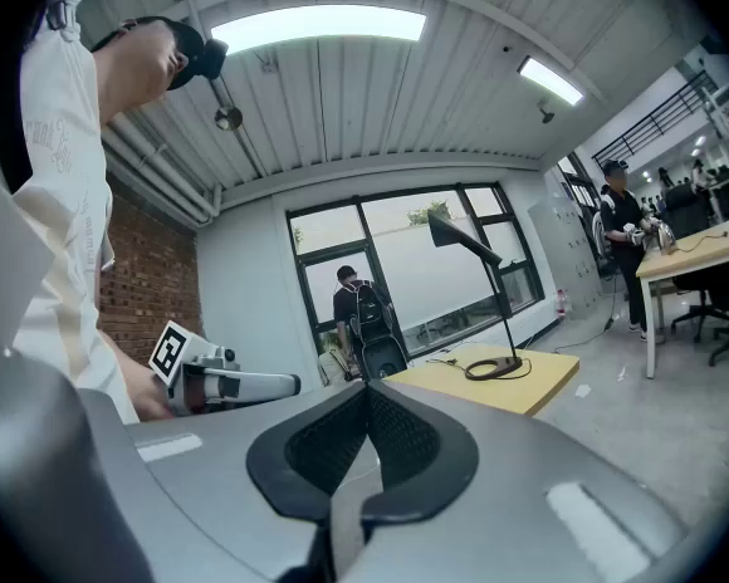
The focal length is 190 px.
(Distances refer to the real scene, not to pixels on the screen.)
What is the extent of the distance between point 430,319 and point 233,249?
2489mm

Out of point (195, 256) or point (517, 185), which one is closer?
point (195, 256)

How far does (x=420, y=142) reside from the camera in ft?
6.543

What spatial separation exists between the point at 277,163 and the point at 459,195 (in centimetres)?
262.1

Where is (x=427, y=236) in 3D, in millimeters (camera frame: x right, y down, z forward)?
(867, -750, 2460)

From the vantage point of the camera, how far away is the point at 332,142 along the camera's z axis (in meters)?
1.754

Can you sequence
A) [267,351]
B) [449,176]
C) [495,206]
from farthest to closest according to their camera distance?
[495,206]
[449,176]
[267,351]

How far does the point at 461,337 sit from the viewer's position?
2.255 m

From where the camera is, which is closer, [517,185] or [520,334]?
[520,334]

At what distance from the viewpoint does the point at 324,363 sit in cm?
180.3

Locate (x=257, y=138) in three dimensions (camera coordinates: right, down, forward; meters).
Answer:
(-1.046, -1.471, 1.392)

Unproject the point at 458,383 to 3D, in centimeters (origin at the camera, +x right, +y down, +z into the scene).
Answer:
(33.5, 33.3, 60.0)

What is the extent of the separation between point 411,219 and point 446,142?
1193 mm

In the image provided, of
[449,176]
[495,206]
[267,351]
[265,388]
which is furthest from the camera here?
[495,206]

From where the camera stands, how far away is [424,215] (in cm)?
251.7

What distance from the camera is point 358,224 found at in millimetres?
2372

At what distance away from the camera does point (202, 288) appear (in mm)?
1772

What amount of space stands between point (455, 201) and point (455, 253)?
0.902 metres

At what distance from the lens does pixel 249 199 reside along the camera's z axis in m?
1.899

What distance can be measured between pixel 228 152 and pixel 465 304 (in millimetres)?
3286

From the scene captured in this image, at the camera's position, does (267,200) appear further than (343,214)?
No

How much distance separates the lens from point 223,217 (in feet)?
6.298

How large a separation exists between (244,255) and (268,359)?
1154 millimetres
